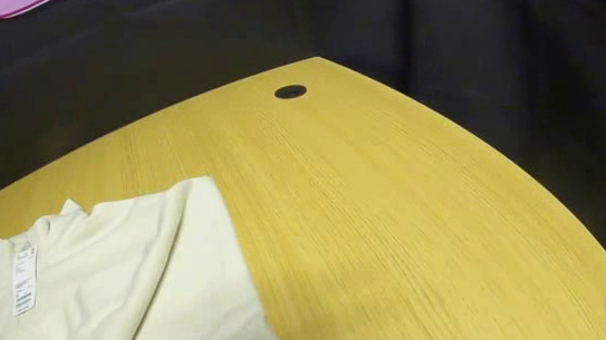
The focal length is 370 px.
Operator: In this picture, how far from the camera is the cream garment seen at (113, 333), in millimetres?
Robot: The range from the camera to the cream garment seen at (113, 333) is 231mm.
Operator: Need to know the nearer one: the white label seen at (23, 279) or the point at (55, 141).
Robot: Looking at the white label seen at (23, 279) and the point at (55, 141), the camera sits closer to the white label seen at (23, 279).
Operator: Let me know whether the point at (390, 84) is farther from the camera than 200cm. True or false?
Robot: false
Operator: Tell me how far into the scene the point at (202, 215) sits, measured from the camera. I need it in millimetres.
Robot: The camera is separated from the point at (202, 215) by 365mm.
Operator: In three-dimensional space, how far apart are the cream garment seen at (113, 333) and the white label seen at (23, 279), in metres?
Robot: Between the cream garment seen at (113, 333) and the white label seen at (23, 279), the distance is 0.209m.
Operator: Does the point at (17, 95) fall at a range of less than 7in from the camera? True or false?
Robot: false
